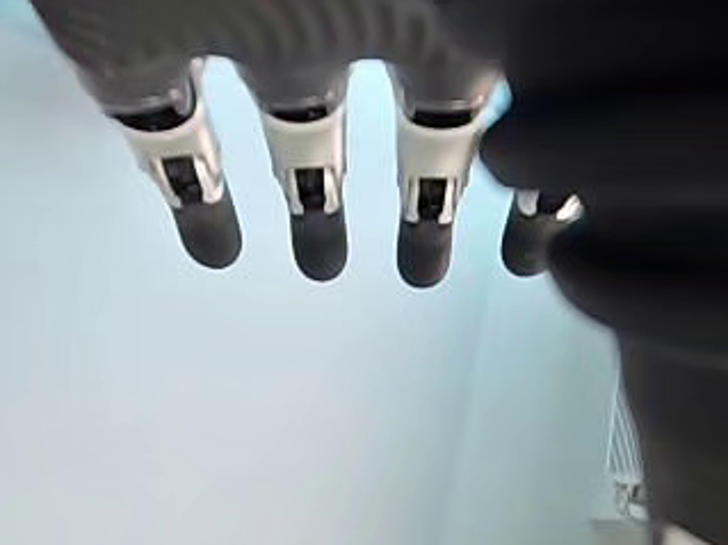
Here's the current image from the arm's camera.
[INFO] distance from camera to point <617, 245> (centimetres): 6.7
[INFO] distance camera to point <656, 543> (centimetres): 7.8
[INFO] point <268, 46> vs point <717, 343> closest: point <717, 343>
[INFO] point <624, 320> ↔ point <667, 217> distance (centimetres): 1.2
